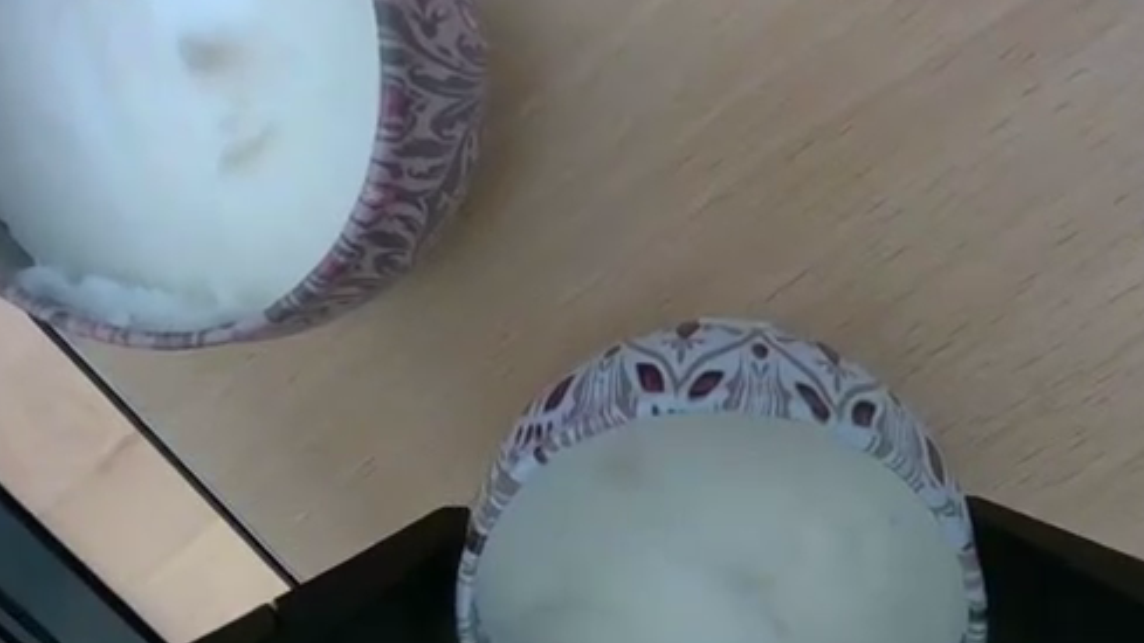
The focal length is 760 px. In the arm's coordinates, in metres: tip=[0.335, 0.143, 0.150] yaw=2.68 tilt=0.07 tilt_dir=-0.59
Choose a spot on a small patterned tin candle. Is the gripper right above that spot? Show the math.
Small patterned tin candle: pixel (717, 590)
Where the gripper would land: (702, 528)
Error right in the picture ≈ 0.001 m
Error up in the picture ≈ 0.004 m
Picture right, in the arm's axes = (cos(yaw), sin(yaw)) = (cos(2.68), sin(2.68)) = (-0.895, 0.445)
Picture up, in the arm's axes = (-sin(yaw), cos(yaw)) = (-0.445, -0.895)
Move = error right × picture right + error up × picture up = 0.001 × (-0.895, 0.445) + 0.004 × (-0.445, -0.895) = (-0.003, -0.003) m
New position = tip + move = (0.335, 0.143) + (-0.003, -0.003) = (0.332, 0.140) m
Distance to move = √((-0.003)² + (-0.003)²) = 0.004 m
Lined up (within 0.02 m)? 0.004 < 0.02, so yes
